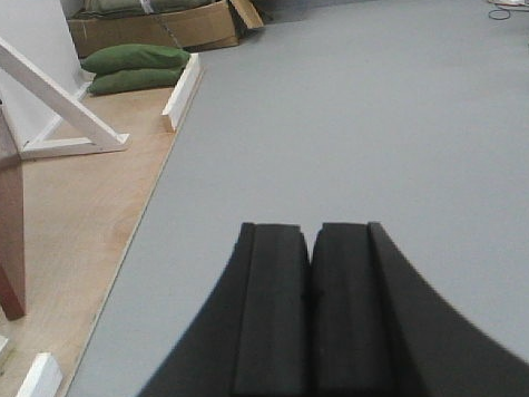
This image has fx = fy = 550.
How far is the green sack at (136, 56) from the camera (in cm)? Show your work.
Actual size ~ 47.5 cm
Opposite edges: (81, 62), (187, 52)
Size in the image = sqrt((187 - 81)**2 + (62 - 52)**2) = 106 px
Distance from the camera = focal length * actual size / size in the image = 550 * 47.5 / 106 = 246.5 cm
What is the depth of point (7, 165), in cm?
176.7
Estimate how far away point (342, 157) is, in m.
1.863
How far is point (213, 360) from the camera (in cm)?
9.0
